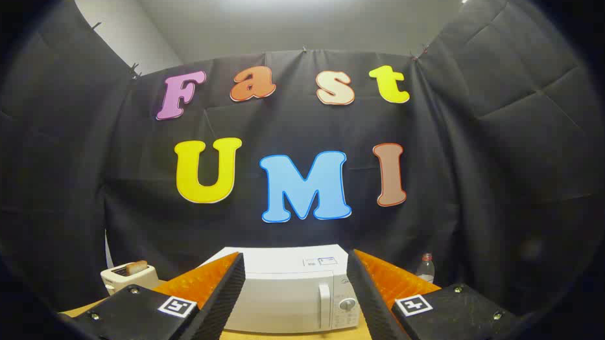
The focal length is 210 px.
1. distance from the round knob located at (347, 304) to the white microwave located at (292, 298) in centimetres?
12.6
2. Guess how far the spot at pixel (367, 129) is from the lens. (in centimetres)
88.0
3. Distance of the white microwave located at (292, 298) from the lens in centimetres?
39.3
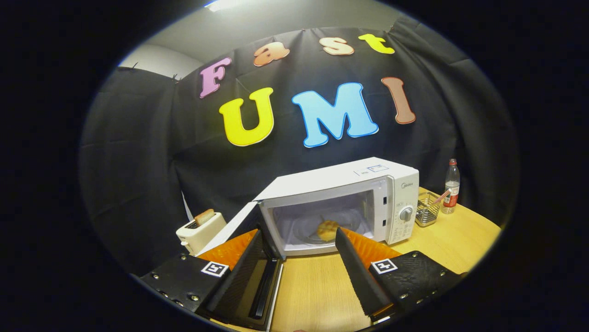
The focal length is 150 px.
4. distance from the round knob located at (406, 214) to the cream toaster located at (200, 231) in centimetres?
59.3
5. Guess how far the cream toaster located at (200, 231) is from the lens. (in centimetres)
38.0
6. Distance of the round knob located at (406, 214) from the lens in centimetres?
27.8
